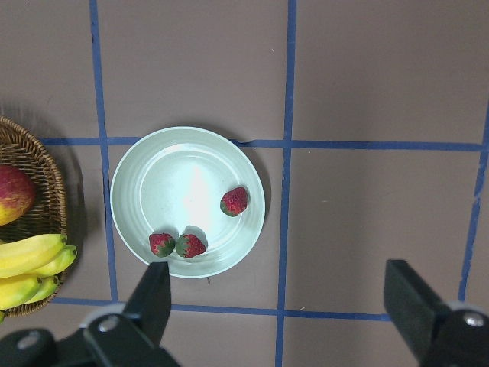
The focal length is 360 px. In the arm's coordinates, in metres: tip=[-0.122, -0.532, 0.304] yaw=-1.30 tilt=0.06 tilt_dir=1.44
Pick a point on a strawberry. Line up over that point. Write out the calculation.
Strawberry: at (233, 202)
Going straight down, the gripper lands at: (277, 169)
Error right in the image ≈ -0.054 m
Error up in the image ≈ -0.035 m
Image right, in the arm's axes = (cos(yaw), sin(yaw)) = (cos(-1.30), sin(-1.30)) = (0.267, -0.964)
Image up, in the arm's axes = (-sin(yaw), cos(yaw)) = (0.964, 0.267)
Move = error right * image right + error up * image up = -0.054 * (0.267, -0.964) + (-0.035) * (0.964, 0.267) = (-0.048, 0.043) m
New position = tip + move = (-0.122, -0.532) + (-0.048, 0.043) = (-0.170, -0.489) m
Length of the move = sqrt((-0.048)^2 + 0.043^2) = 0.064 m
Lined up before the move (within 0.02 m)? 0.064 >= 0.02, so no
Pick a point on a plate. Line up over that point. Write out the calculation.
Plate: at (172, 179)
Going straight down, the gripper lands at: (277, 169)
Error right in the image ≈ -0.137 m
Error up in the image ≈ -0.011 m
Image right, in the arm's axes = (cos(yaw), sin(yaw)) = (cos(-1.30), sin(-1.30)) = (0.267, -0.964)
Image up, in the arm's axes = (-sin(yaw), cos(yaw)) = (0.964, 0.267)
Move = error right * image right + error up * image up = -0.137 * (0.267, -0.964) + (-0.011) * (0.964, 0.267) = (-0.047, 0.129) m
New position = tip + move = (-0.122, -0.532) + (-0.047, 0.129) = (-0.169, -0.403) m
Length of the move = sqrt((-0.047)^2 + 0.129^2) = 0.137 m
Lined up before the move (within 0.02 m)? 0.137 >= 0.02, so no
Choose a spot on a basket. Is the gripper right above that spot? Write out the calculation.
Basket: at (23, 152)
Going straight down, the gripper lands at: (277, 169)
Error right in the image ≈ -0.333 m
Error up in the image ≈ 0.027 m
Image right, in the arm's axes = (cos(yaw), sin(yaw)) = (cos(-1.30), sin(-1.30)) = (0.267, -0.964)
Image up, in the arm's axes = (-sin(yaw), cos(yaw)) = (0.964, 0.267)
Move = error right * image right + error up * image up = -0.333 * (0.267, -0.964) + 0.027 * (0.964, 0.267) = (-0.063, 0.328) m
New position = tip + move = (-0.122, -0.532) + (-0.063, 0.328) = (-0.185, -0.204) m
Length of the move = sqrt((-0.063)^2 + 0.328^2) = 0.334 m
Lined up (within 0.02 m)? 0.334 >= 0.02, so no
